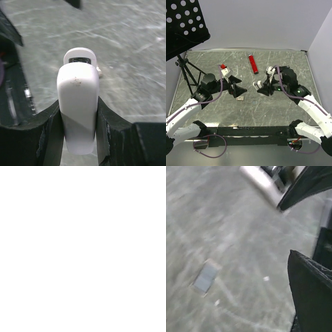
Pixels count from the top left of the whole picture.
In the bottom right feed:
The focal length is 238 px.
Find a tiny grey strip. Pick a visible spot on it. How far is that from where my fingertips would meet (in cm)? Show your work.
Where the fingertips would meet: at (219, 255), depth ≈ 14.9 cm
Tiny grey strip: at (206, 276), depth ≈ 40.5 cm
Forward = object depth − fingertip depth = 40.5 − 14.9 = 25.6 cm
Right of the fingertips ≈ -3.3 cm
Down from the fingertips ≈ 6.7 cm
Distance = √(forward² + right² + down²) = √(25.6² + (-3.3)² + 6.7²) = 26.7 cm
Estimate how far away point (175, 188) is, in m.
0.480
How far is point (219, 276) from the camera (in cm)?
41.3
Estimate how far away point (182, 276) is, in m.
0.392
